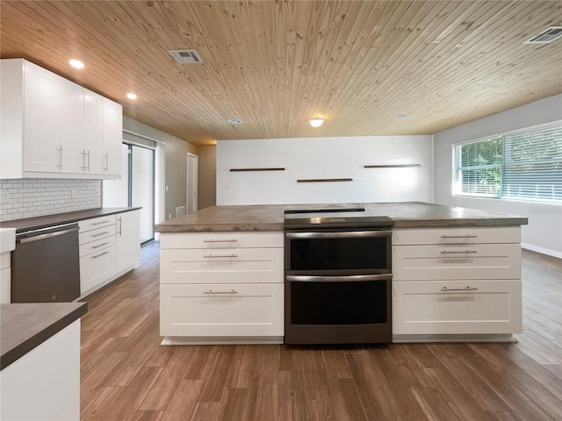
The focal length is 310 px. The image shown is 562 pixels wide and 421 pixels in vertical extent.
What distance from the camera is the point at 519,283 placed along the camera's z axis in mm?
2070

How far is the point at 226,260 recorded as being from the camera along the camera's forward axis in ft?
6.90

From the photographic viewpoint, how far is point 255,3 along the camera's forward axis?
6.68ft

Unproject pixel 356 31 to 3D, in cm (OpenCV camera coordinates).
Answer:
(58, -140, 241)

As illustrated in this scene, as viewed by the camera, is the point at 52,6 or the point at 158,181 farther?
the point at 158,181

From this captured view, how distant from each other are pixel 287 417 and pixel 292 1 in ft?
7.93

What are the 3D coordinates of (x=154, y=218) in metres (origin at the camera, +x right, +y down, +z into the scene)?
(-2.58, 0.17, 6.29)

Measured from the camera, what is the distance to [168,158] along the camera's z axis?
6621 millimetres

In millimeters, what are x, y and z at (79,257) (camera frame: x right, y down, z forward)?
(-1928, 449, 2961)

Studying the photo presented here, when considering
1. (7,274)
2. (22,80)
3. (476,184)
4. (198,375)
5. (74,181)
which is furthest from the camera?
(476,184)

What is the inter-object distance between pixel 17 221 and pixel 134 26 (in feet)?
6.69

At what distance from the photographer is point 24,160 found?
8.57 feet

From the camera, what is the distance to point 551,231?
15.2ft

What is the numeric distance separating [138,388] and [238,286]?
0.79 m

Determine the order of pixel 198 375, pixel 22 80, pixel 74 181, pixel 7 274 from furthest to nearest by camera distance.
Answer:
pixel 74 181, pixel 22 80, pixel 7 274, pixel 198 375

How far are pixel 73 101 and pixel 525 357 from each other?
441 cm

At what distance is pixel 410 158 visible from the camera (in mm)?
7648

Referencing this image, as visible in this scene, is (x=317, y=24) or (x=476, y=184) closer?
(x=317, y=24)

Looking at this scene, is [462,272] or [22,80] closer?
[462,272]

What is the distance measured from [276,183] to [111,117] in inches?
172

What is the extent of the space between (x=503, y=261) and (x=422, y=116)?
4.01m

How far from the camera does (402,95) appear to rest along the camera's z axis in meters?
4.12

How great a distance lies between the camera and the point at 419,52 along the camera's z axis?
9.21 ft
